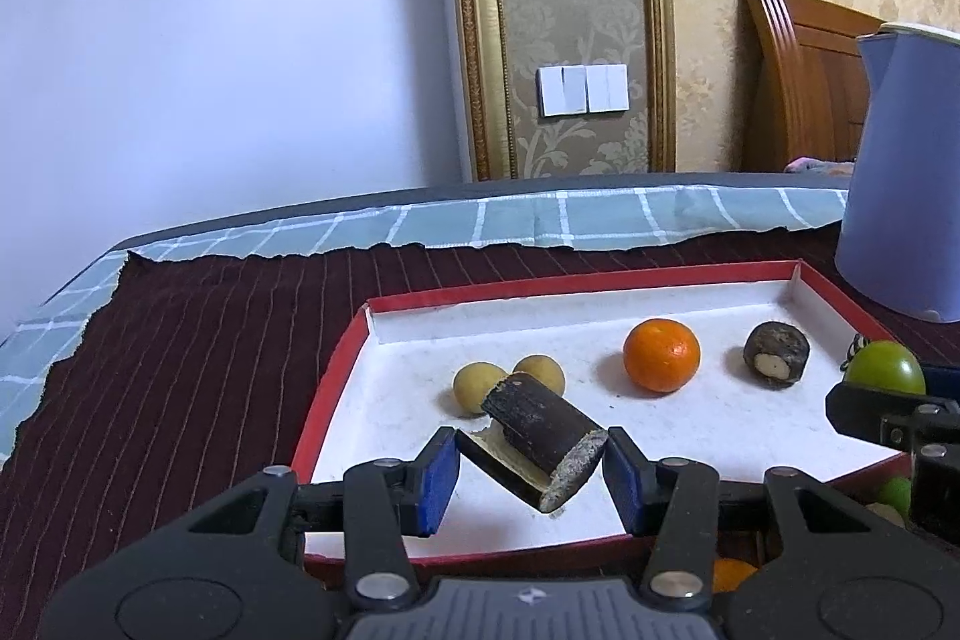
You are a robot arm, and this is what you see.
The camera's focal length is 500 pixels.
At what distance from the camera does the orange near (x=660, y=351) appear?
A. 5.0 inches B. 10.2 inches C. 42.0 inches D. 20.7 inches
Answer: B.
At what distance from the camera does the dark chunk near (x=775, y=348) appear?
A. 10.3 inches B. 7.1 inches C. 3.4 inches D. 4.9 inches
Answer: A.
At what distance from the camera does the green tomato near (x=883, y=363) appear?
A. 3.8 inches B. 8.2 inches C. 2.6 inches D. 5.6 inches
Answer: D.
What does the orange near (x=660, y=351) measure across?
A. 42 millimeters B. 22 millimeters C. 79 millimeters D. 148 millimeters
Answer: A.
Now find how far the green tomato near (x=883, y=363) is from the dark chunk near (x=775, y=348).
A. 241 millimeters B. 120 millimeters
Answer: B.
